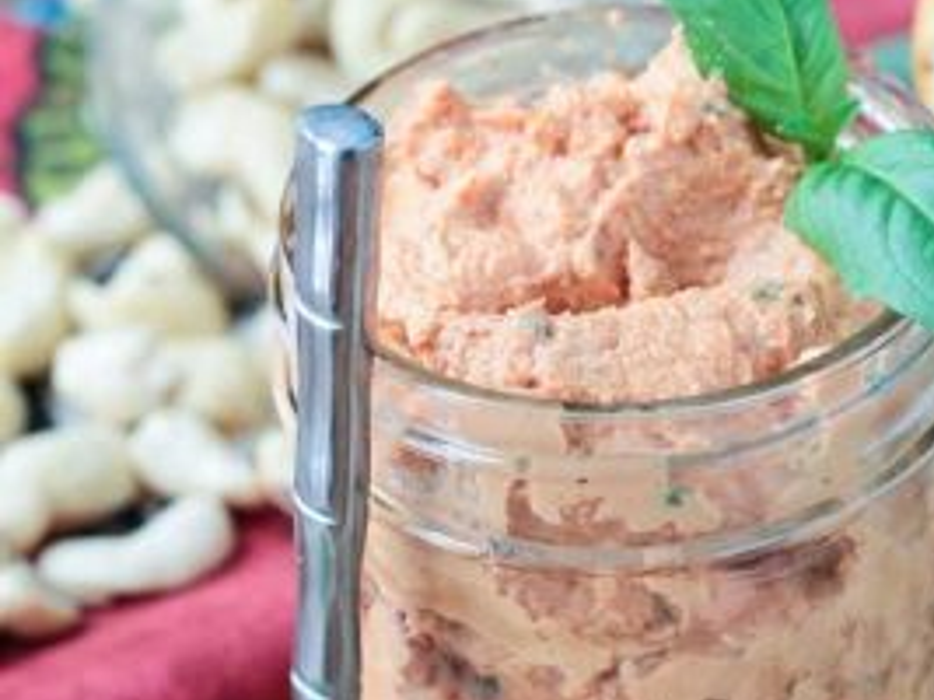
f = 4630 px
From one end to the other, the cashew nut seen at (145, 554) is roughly 23 millimetres.
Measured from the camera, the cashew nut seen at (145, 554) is 567 millimetres away.
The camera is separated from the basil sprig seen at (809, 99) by 476 millimetres.
